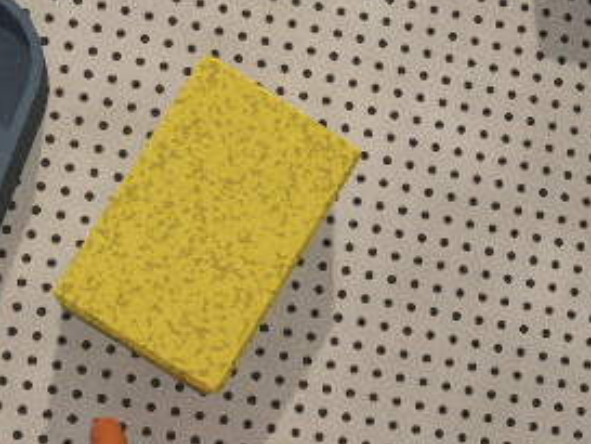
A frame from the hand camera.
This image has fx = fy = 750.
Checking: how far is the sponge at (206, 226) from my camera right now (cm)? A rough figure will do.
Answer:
around 26 centimeters
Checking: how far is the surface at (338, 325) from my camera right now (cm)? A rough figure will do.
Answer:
around 30 centimeters
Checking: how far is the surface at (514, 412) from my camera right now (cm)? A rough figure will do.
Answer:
around 31 centimeters
